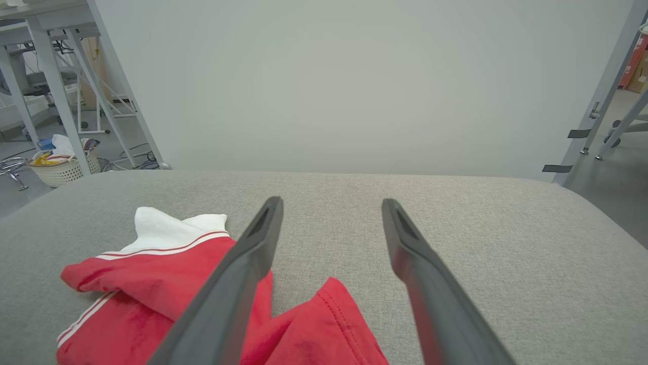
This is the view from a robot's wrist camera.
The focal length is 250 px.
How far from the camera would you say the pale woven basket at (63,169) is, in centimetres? 118.3 centimeters
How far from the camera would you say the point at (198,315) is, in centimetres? 5.8 centimeters
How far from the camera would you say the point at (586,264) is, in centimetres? 27.7 centimeters
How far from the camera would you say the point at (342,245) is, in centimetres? 31.3 centimeters
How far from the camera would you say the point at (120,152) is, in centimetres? 162.4 centimeters
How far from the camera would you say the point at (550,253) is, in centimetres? 29.2 centimeters
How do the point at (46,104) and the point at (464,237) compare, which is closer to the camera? the point at (464,237)
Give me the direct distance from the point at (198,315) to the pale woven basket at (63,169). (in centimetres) 169.5 centimeters
